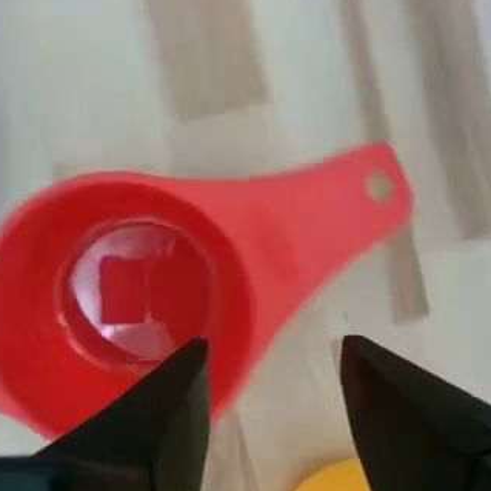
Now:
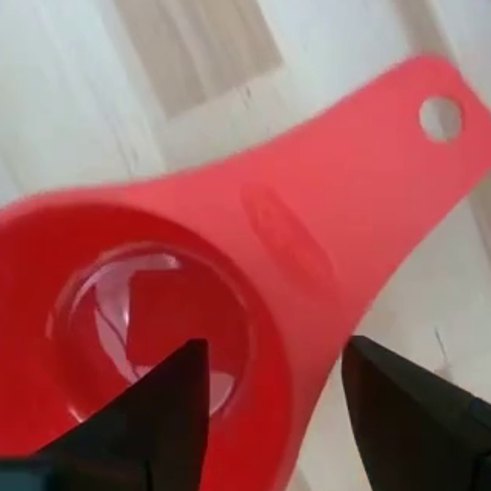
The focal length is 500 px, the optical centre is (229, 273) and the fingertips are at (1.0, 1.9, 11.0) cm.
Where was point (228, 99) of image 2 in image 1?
[226, 117]
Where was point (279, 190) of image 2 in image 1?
[275, 211]
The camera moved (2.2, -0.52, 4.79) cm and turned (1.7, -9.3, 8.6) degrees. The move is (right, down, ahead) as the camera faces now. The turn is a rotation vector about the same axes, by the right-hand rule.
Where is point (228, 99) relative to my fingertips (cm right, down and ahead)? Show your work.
Same point in image 1: (226, 117)
Lens distortion: small
Without the rotation = (226, 117) rotated by (-1.7, 9.3, -8.6) degrees = (285, 128)
Disparity in x = 285 − 228 = 57 px
Pixels from centre = 285 − 229 = 56 px
Depth = (focal length × move right − pixels from centre × move ahead) / disparity = (500 × 2.2 − 56 × 4.79) / 57 = (1100 − 268.24) / 57 = 831.76 / 57 = 14.6 cm
Right of the camera = (x − centre x) × depth / focal length = (228 − 229) × 14.6 / 500 = 0.0 cm
Down from the camera = (y − centre y) × depth / focal length = (99 − 273) × 14.6 / 500 = -5.1 cm
Offset = (right, down, depth) − fingertips = (0.0, -5.1, 14.6) − (1.0, 1.9, 11.0) = (-1.0, -7.0, 3.6) cm
Between the fingers? no
